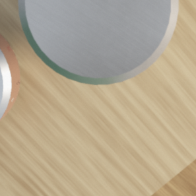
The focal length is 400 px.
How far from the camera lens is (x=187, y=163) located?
309 mm

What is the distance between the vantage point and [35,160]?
1.026ft

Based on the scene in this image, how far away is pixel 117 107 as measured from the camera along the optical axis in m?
0.302

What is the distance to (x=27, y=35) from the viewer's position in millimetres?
186

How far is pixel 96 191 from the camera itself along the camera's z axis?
316 mm

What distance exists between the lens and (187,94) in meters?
0.298

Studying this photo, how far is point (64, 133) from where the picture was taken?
0.307 m

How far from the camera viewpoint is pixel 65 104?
30.3cm

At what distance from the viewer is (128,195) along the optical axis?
1.038 ft
